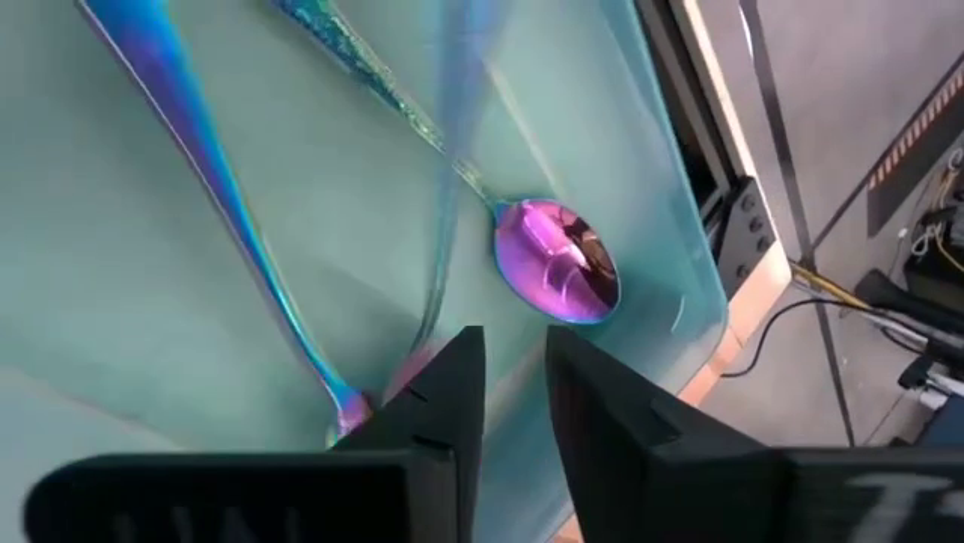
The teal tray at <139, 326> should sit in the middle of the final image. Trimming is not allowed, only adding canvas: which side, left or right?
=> left
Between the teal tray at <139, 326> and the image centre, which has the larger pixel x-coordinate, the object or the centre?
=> the centre
